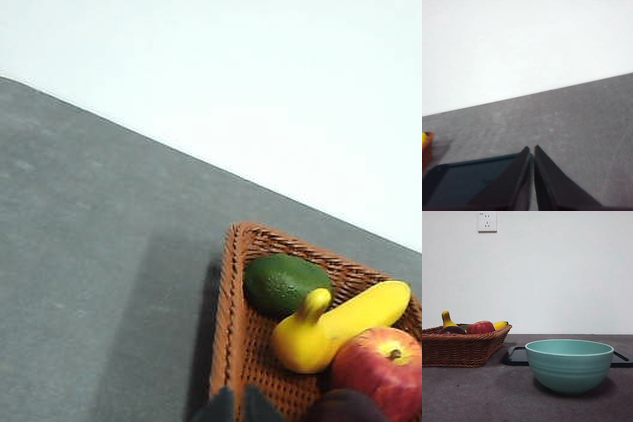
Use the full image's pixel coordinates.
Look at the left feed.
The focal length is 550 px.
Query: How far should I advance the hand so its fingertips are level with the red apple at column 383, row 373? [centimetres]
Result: 22.3 cm.
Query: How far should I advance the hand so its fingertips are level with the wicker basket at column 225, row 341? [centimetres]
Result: 19.9 cm.
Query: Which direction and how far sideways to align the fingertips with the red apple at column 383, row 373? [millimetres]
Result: Right 97 mm.
